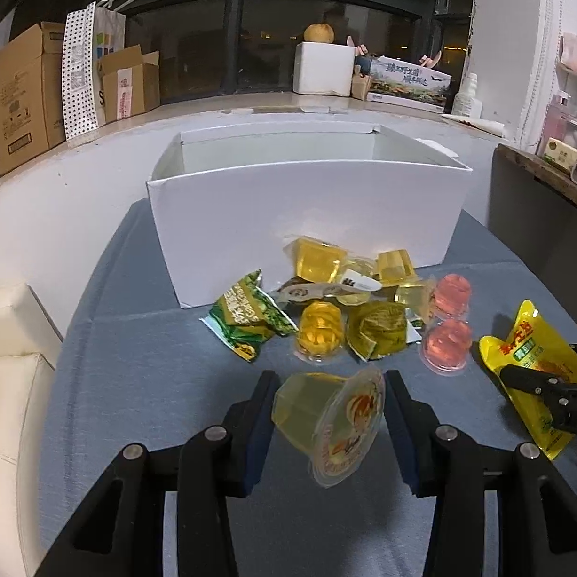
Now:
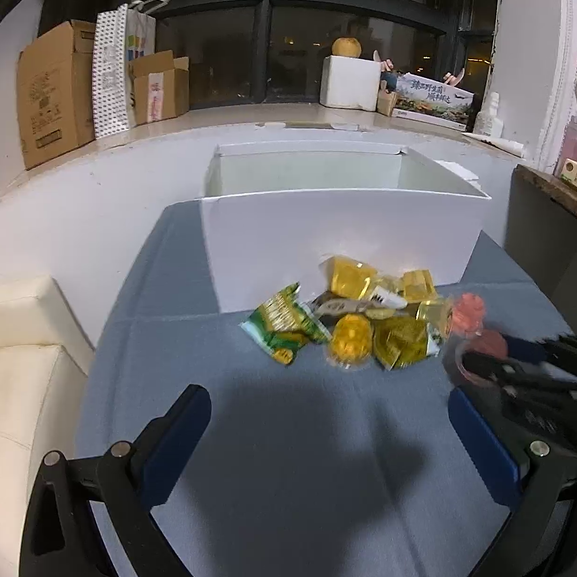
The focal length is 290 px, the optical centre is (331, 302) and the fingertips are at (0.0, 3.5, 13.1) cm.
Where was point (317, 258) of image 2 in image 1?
[280, 242]
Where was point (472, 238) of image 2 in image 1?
[453, 217]
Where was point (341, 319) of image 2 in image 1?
[308, 307]
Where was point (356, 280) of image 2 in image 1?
[324, 262]
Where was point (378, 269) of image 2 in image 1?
[349, 250]
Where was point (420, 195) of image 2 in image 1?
[393, 167]
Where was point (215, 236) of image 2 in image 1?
[165, 223]
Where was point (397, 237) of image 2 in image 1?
[369, 215]
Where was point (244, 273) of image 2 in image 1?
[202, 263]
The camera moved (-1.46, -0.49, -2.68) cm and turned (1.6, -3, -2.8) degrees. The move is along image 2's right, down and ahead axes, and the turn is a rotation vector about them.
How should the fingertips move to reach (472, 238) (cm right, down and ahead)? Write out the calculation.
Same point in image 1: (453, 217)
Lens distortion: too large to triangulate
Estimated depth ≈ 29.4 cm
Right of the camera ≈ 15.9 cm
Down from the camera ≈ -7.3 cm
Offset = (right, down, depth) − fingertips = (15.9, -7.3, 29.4) − (0.0, 3.5, 13.1) = (15.9, -10.8, 16.3) cm
Would closing now pinch that exact spot? no
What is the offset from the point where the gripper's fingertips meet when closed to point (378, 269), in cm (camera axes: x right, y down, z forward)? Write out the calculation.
Same point in image 1: (349, 250)
Lens distortion: small
Without the rotation = (349, 250) rotated by (-1.6, 3, 2.8) degrees = (367, 259)
Shift in x = 367 − 378 = -11 px
Pixels from centre = 367 − 331 = 36 px
Depth = (focal length × move right − pixels from centre × move ahead) / shift = (290 × (-1.46) − 36 × (-2.68)) / (-11) = (-423.4 − (-96.48)) / (-11) = -326.92 / (-11) = 29.7 cm
Right of the camera = (x − centre x) × depth / focal length = (378 − 331) × 29.7 / 290 = 4.8 cm
Down from the camera = (y − centre y) × depth / focal length = (269 − 302) × 29.7 / 290 = -3.4 cm
Offset = (right, down, depth) − fingertips = (4.8, -3.4, 29.7) − (0.0, 3.5, 13.1) = (4.8, -6.9, 16.6) cm
Would closing now pinch that exact spot? no
